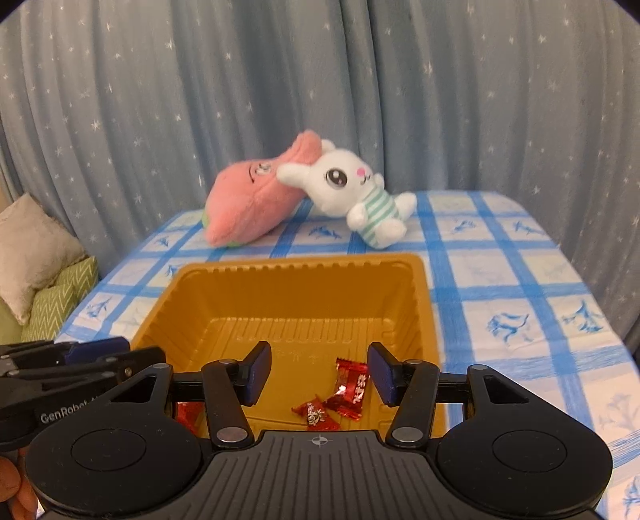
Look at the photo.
[request] What is the direct line distance between the checked table at (520, 272) and point (201, 95), in mm?
[reply] 720 millimetres.
[request] what is distance between point (532, 389) and point (511, 259)
Use mm.
[reply] 208 millimetres.
[request] How far away from the viewer does point (511, 259) sit, in mm?
[reply] 352 millimetres.
